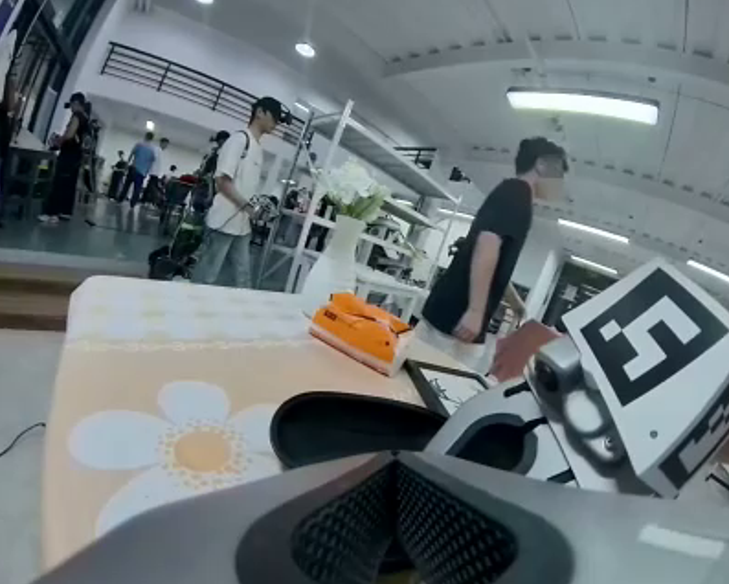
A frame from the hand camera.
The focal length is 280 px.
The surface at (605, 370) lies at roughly 9.1 cm from the camera.
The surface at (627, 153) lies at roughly 209.3 cm from the camera.
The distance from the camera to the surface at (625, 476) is 6.9 cm.
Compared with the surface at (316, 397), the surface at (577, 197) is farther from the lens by 336.5 cm.
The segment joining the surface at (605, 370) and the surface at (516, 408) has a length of 6.1 cm.
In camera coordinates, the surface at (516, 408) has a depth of 13.8 cm.
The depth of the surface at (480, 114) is 289.4 cm.
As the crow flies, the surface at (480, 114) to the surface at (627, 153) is 173.4 cm.
